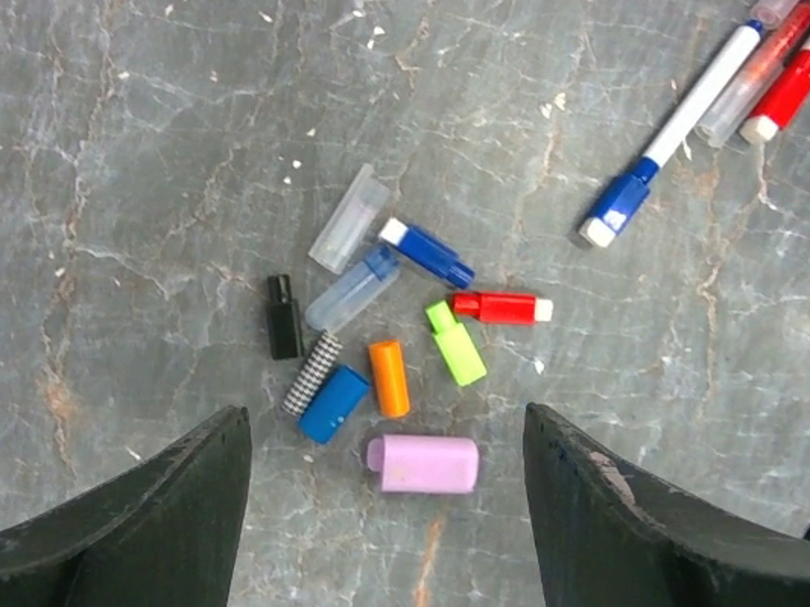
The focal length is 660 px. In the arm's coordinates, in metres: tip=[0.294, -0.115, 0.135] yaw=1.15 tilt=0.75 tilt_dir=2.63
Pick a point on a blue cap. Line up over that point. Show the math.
Blue cap: pixel (344, 390)
Spot straight below the gripper: (363, 341)
Offset right in the image ≈ -0.009 m
Offset up in the image ≈ -0.017 m
Image right, in the arm's axes = (cos(yaw), sin(yaw)) = (cos(1.15), sin(1.15)) = (0.408, 0.913)
Image up, in the arm's axes = (-sin(yaw), cos(yaw)) = (-0.913, 0.408)
Move = offset right × image right + offset up × image up = -0.009 × (0.408, 0.913) + (-0.017) × (-0.913, 0.408) = (0.012, -0.015) m
Target = tip + move = (0.294, -0.115) + (0.012, -0.015) = (0.306, -0.130) m
Length of the move = √(0.012² + (-0.015)²) = 0.019 m
Already lined up (within 0.02 m)? 0.019 < 0.02, so yes
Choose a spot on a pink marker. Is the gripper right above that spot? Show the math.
Pink marker: pixel (424, 464)
Spot straight below the gripper: (363, 341)
Offset right in the image ≈ 0.024 m
Offset up in the image ≈ -0.048 m
Image right, in the arm's axes = (cos(yaw), sin(yaw)) = (cos(1.15), sin(1.15)) = (0.408, 0.913)
Image up, in the arm's axes = (-sin(yaw), cos(yaw)) = (-0.913, 0.408)
Move = offset right × image right + offset up × image up = 0.024 × (0.408, 0.913) + (-0.048) × (-0.913, 0.408) = (0.054, 0.002) m
Target = tip + move = (0.294, -0.115) + (0.054, 0.002) = (0.348, -0.113) m
Length of the move = √(0.054² + 0.002²) = 0.054 m
Lined up (within 0.02 m)? 0.054 ≥ 0.02, so no
